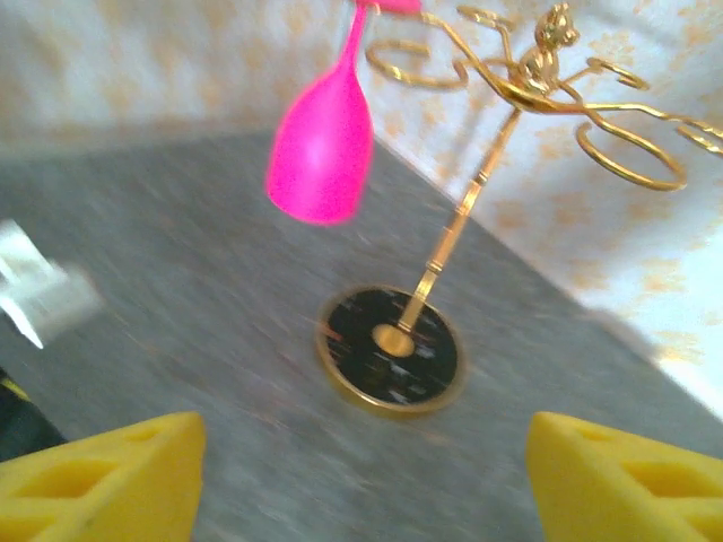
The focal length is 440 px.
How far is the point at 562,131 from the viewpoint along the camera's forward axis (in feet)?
1.96

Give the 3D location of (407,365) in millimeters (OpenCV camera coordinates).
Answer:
(40, 96, 432)

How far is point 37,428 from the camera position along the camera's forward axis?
0.668 ft

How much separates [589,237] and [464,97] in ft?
0.94

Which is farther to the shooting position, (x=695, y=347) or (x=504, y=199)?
(x=504, y=199)

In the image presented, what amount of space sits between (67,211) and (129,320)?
172mm

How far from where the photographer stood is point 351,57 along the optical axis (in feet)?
1.00

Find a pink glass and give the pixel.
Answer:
(322, 140)

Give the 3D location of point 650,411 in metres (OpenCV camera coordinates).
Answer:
(0.330, 0.168, 0.508)

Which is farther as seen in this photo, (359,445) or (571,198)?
(571,198)

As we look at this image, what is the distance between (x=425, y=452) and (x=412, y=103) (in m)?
0.59

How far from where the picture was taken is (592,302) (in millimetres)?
625

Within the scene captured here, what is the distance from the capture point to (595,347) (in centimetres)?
56.5

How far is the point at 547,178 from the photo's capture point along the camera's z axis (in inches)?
24.71

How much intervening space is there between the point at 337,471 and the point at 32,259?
0.860 feet

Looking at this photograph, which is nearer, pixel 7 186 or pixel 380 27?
pixel 7 186

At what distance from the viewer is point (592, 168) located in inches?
22.85

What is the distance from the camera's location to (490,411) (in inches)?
17.52
